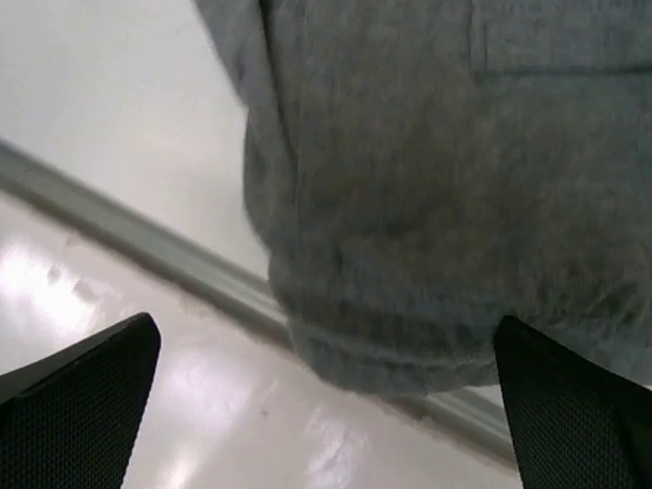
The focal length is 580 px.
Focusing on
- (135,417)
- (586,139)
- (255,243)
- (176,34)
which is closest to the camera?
(135,417)

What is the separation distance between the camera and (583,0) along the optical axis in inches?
6.29

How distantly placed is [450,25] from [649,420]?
0.123 metres

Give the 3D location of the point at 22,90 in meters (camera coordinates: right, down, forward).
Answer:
(-0.143, -0.073, 0.278)

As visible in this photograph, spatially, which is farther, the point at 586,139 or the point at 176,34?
the point at 176,34

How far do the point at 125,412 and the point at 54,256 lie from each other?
20.6cm

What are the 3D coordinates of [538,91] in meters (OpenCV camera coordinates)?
(0.060, -0.044, 0.162)

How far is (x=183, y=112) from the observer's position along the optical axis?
256mm

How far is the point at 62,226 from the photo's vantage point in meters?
0.305

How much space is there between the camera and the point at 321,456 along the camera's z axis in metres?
0.315

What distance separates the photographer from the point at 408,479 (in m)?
0.303

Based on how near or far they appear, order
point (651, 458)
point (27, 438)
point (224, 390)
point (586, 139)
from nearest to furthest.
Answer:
point (651, 458) → point (27, 438) → point (586, 139) → point (224, 390)

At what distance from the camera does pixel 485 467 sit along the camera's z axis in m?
0.284

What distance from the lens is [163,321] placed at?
30.6 centimetres

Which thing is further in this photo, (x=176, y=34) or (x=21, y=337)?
(x=21, y=337)

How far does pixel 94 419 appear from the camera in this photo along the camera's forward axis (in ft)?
0.382

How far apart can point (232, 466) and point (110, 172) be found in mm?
185

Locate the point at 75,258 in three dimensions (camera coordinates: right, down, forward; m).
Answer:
(-0.132, 0.008, 0.308)

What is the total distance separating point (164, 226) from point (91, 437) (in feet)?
0.597

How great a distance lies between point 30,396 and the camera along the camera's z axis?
94 millimetres

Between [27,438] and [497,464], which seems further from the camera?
[497,464]

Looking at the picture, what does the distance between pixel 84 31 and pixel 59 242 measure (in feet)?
0.365
